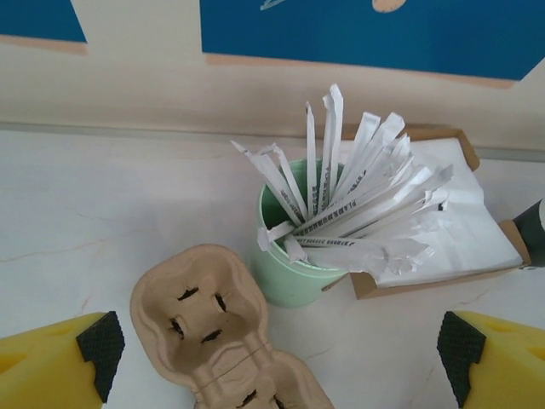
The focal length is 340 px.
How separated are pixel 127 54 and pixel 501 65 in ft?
1.493

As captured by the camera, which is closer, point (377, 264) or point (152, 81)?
point (377, 264)

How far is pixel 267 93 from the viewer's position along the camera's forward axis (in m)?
0.443

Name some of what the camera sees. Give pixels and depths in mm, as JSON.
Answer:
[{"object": "cardboard cup carriers", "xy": [204, 319], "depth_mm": 316}]

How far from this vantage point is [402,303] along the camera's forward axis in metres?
0.412

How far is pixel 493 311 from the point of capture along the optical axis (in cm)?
42.4

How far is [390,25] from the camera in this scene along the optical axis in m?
0.362

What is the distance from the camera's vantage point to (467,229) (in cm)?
42.0

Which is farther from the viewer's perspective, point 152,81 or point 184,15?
point 152,81

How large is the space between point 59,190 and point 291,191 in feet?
1.008

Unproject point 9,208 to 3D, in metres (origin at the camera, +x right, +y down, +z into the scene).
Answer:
(-0.315, 0.005, 0.397)

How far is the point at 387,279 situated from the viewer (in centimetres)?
36.9

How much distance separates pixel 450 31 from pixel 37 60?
469 mm

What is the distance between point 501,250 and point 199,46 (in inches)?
17.16

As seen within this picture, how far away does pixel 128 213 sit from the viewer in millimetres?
414

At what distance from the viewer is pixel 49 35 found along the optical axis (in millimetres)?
353

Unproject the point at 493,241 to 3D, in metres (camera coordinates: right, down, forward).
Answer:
(0.277, 0.047, 0.416)
